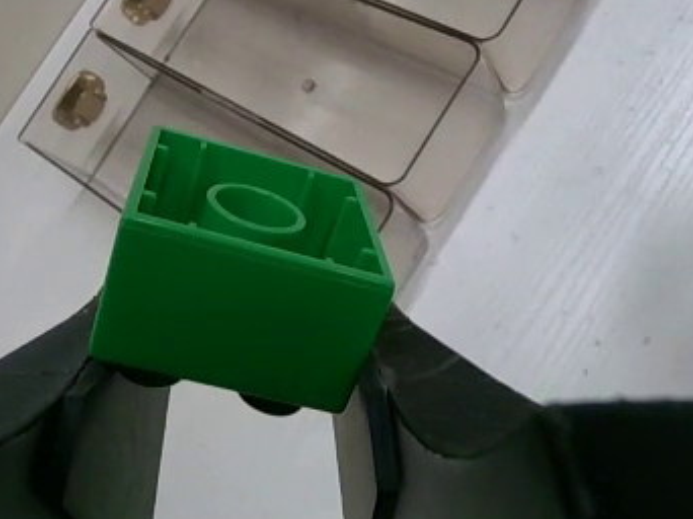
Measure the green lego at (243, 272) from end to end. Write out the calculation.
Actual size ≈ 3.1 cm
Edges: (115, 240), (386, 308)
Size in pixels = √((386 - 115)² + (308 - 240)²) = 279 px
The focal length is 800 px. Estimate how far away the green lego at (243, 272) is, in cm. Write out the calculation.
Distance from the camera = focal length × actual size / size in pixels = 800 × 3.1 / 279 = 8.9 cm
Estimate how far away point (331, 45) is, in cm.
46.5
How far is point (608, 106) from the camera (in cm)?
38.3
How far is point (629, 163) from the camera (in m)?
0.370
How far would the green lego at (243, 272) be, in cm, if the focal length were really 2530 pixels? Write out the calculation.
Distance from the camera = focal length × actual size / size in pixels = 2530 × 3.1 / 279 = 28.1 cm
